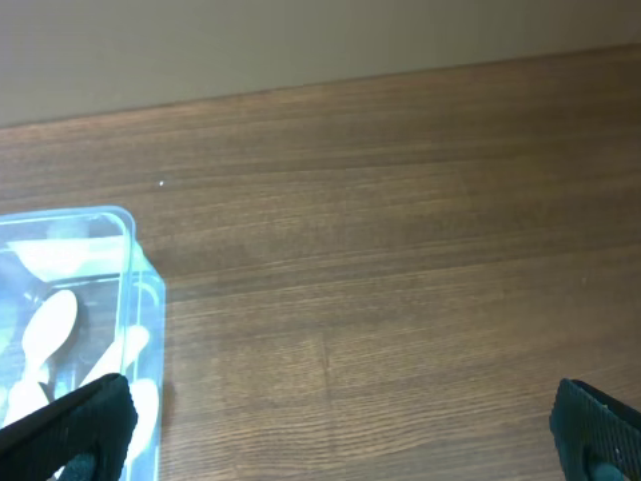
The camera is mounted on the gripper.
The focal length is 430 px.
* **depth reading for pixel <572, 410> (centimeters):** 8
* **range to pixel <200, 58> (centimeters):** 44
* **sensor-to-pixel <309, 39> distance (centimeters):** 44
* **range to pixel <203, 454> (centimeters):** 33
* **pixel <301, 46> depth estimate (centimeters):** 45
